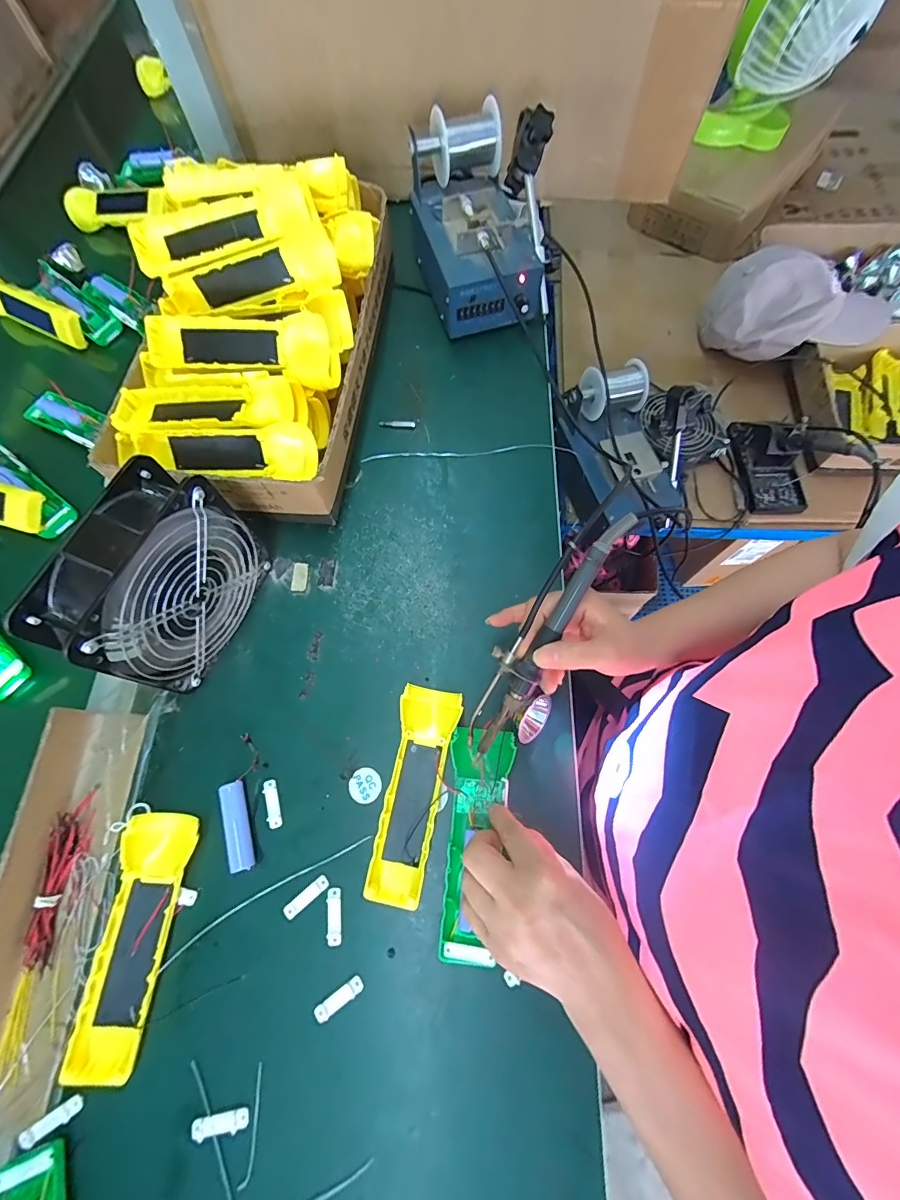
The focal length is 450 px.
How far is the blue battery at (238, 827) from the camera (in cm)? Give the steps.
Edge pixels: (230, 782), (242, 871)
True span ~ 7.2 cm
Span in the image = sqrt((242 - 230)**2 + (871 - 782)**2) = 90 px
Distance from the camera = focal length * true span / span in the image = 450 * 7.2 / 90 = 36.0 cm
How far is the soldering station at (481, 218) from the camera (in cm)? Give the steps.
Edge pixels: (487, 95), (487, 331)
True span ~ 28.0 cm
Span in the image = 331 - 95 = 236 px
Distance from the camera = focal length * true span / span in the image = 450 * 28.0 / 236 = 53.4 cm
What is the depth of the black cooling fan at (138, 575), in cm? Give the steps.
Edge pixels: (211, 483), (82, 668)
True span ~ 18.3 cm
Span in the image = sqrt((211 - 82)**2 + (668 - 483)**2) = 226 px
Distance from the camera = focal length * true span / span in the image = 450 * 18.3 / 226 = 36.4 cm
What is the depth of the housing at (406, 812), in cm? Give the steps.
Edge pixels: (436, 689), (390, 907)
True span ~ 18.3 cm
Span in the image = sqrt((436 - 390)**2 + (907 - 689)**2) = 223 px
Distance from the camera = focal length * true span / span in the image = 450 * 18.3 / 223 = 36.9 cm
